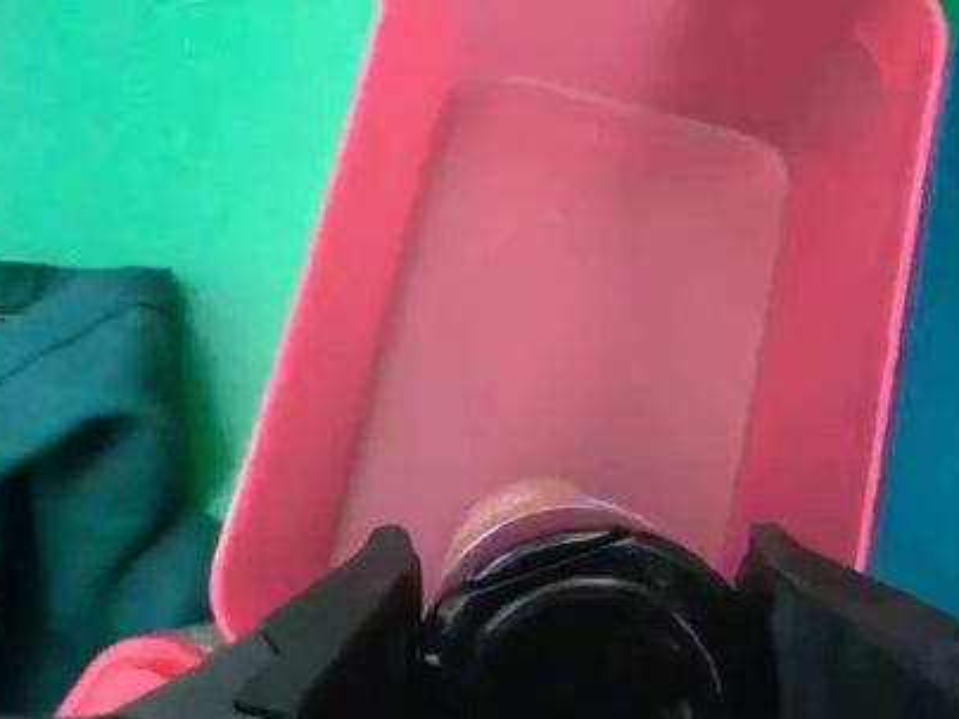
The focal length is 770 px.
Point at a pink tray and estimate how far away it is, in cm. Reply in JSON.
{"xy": [601, 297], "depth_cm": 23.0}
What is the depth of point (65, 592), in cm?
19.1
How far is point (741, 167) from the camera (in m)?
0.237
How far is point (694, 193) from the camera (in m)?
0.236
